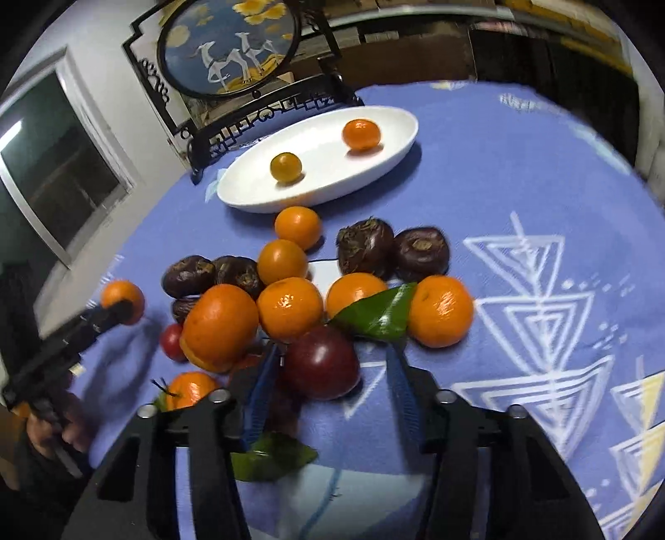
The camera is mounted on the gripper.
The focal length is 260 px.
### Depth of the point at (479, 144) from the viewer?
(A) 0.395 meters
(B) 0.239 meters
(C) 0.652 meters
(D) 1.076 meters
(B) 0.239 meters

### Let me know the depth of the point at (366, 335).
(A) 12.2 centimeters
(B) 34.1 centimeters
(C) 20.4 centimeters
(A) 12.2 centimeters

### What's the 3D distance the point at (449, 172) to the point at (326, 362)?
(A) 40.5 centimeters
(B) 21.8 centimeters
(B) 21.8 centimeters

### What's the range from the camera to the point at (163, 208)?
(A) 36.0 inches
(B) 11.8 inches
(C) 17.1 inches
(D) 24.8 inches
(C) 17.1 inches

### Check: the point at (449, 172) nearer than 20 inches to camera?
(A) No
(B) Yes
(B) Yes

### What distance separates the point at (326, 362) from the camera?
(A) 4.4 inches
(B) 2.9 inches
(A) 4.4 inches

